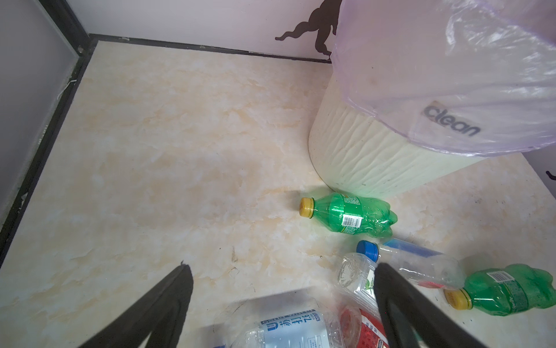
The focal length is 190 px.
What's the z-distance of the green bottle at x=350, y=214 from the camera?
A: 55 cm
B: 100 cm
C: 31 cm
C
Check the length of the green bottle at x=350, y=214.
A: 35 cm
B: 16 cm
B
